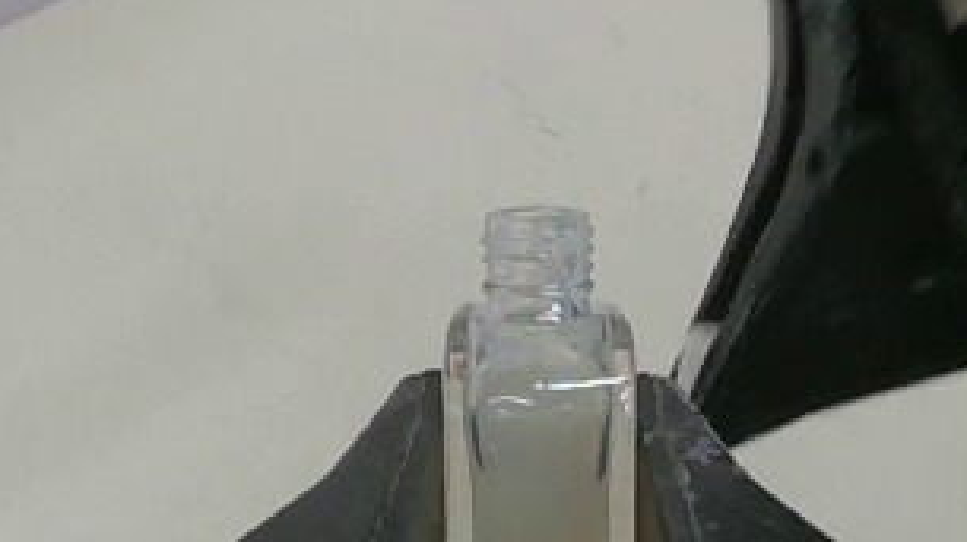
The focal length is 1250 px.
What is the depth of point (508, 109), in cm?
76.0
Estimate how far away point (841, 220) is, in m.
0.28
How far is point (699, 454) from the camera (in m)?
0.12
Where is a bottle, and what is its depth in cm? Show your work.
Position in the image: (540, 362)
Edge pixels: (448, 429), (632, 429)
Size in pixels = 632 - 448 = 184 px
True size: about 1.9 cm
Distance = focal length * true size / size in pixels = 1250 * 1.9 / 184 = 12.9 cm
